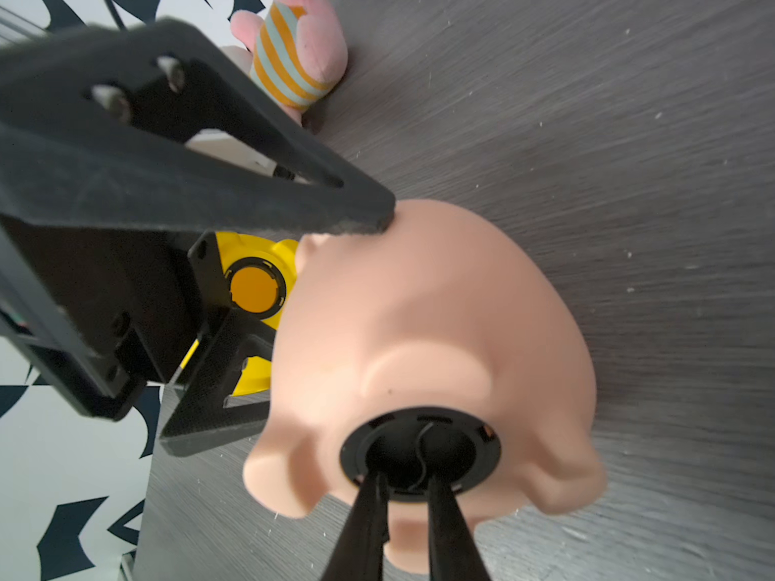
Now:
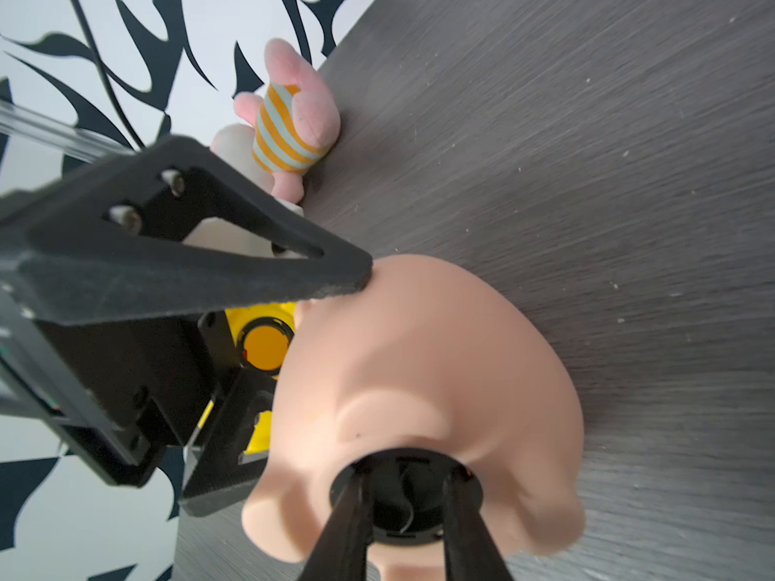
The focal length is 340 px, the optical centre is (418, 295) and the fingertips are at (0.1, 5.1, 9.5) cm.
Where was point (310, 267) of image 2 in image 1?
[329, 197]
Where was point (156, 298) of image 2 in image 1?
[147, 205]
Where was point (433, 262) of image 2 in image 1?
[458, 210]
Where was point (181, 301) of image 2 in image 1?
[176, 214]
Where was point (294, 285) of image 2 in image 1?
[310, 215]
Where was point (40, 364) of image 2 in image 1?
[3, 271]
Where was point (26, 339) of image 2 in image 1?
out of view
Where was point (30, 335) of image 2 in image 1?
out of view
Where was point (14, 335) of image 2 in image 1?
out of view
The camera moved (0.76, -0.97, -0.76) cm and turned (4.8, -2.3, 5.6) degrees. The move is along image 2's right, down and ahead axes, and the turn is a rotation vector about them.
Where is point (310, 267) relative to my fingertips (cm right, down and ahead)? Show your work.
In image 1: (329, 197)
Lens distortion: small, but non-square pixels can throw off triangulation
Depth ≈ 9.8 cm
Right of the camera = (x - centre x) × depth / focal length = (310 - 418) × 9.8 / 340 = -3.1 cm
Down from the camera = (y - centre y) × depth / focal length = (267 - 295) × 9.8 / 340 = -0.8 cm
From the fingertips = (right, down, depth) - fingertips = (-3.1, -0.8, 9.8) - (0.1, 5.1, 9.5) = (-3.2, -5.9, 0.3) cm
Between the fingers? no
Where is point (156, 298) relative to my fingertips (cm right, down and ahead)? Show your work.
In image 1: (147, 205)
Lens distortion: small, but non-square pixels can throw off triangulation
Depth ≈ 8.1 cm
Right of the camera = (x - centre x) × depth / focal length = (156 - 418) × 8.1 / 340 = -6.2 cm
Down from the camera = (y - centre y) × depth / focal length = (298 - 295) × 8.1 / 340 = 0.1 cm
From the fingertips = (right, down, depth) - fingertips = (-6.2, 0.1, 8.1) - (0.1, 5.1, 9.5) = (-6.3, -5.0, -1.4) cm
Between the fingers? no
